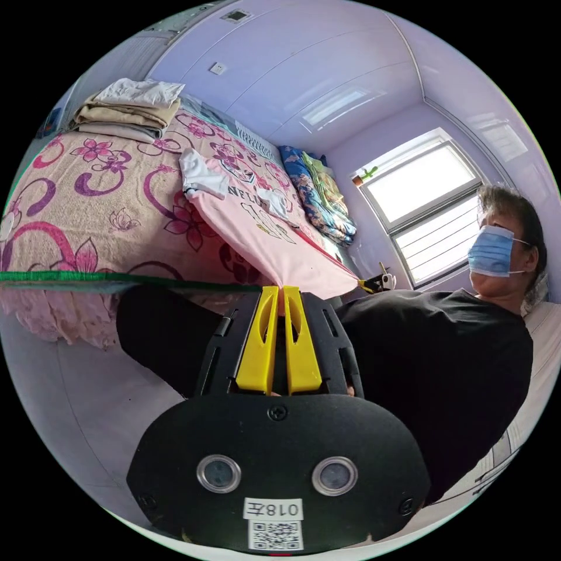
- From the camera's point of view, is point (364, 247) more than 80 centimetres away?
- yes
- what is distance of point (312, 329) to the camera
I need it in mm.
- The camera is 85 millimetres from point (312, 329).
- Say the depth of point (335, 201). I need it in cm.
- 137.7 centimetres or so.
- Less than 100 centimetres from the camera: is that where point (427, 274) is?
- no
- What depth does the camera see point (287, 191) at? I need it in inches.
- Roughly 43.3 inches from the viewpoint.
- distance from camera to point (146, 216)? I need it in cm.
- 26.4 centimetres, roughly.
